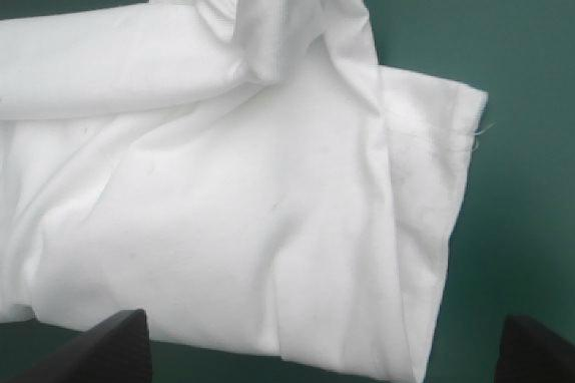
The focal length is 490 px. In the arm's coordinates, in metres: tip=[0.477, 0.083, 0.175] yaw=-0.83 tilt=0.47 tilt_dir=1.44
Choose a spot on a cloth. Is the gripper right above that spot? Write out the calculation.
Cloth: at (218, 167)
Spot straight below the gripper: (377, 302)
Offset right in the picture ≈ -0.068 m
Offset up in the picture ≈ 0.051 m
Picture right, in the arm's axes = (cos(yaw), sin(yaw)) = (cos(-0.83), sin(-0.83)) = (0.675, -0.738)
Picture up, in the arm's axes = (-sin(yaw), cos(yaw)) = (0.738, 0.675)
Move = offset right × picture right + offset up × picture up = -0.068 × (0.675, -0.738) + 0.051 × (0.738, 0.675) = (-0.008, 0.085) m
Goal = tip + move = (0.477, 0.083) + (-0.008, 0.085) = (0.469, 0.168) m
Distance to move = √((-0.008)² + 0.085²) = 0.085 m
Lined up (within 0.02 m)? 0.085 ≥ 0.02, so no
